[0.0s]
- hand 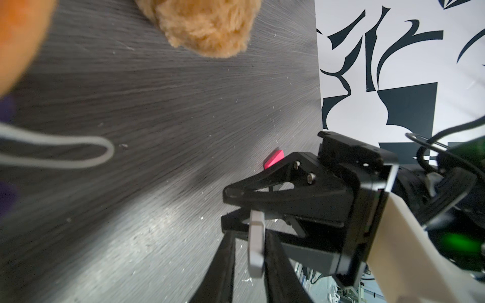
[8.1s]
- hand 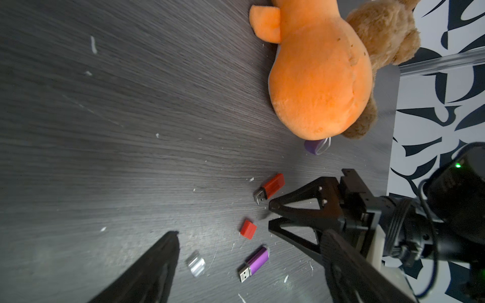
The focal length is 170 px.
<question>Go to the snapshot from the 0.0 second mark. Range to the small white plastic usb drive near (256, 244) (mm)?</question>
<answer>83</answer>
